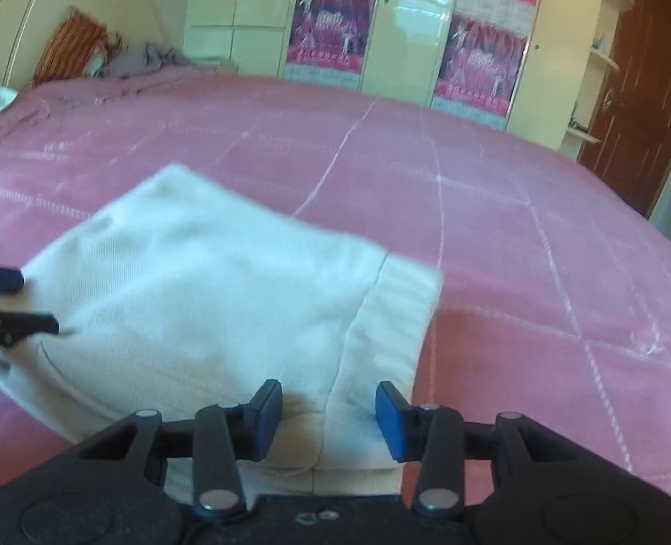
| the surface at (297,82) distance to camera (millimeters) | 1174 |
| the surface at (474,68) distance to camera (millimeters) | 1589 |
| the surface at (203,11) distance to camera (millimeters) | 1576 |
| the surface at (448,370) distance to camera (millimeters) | 237 |
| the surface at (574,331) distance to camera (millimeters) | 302 |
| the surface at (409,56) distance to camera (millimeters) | 1619 |
